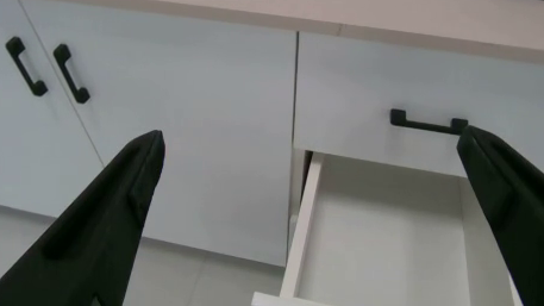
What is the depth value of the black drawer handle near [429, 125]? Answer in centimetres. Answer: Around 51.6cm.
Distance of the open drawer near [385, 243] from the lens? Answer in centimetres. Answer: Around 71.2cm.
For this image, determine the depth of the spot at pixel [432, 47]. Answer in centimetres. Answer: Around 43.9cm.
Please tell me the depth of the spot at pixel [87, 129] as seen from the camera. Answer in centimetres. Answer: Around 74.0cm.
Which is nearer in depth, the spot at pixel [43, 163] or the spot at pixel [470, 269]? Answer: The spot at pixel [470, 269].
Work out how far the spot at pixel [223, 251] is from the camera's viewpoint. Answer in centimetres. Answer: Around 96.1cm.
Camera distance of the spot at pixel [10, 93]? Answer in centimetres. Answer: Around 72.1cm.
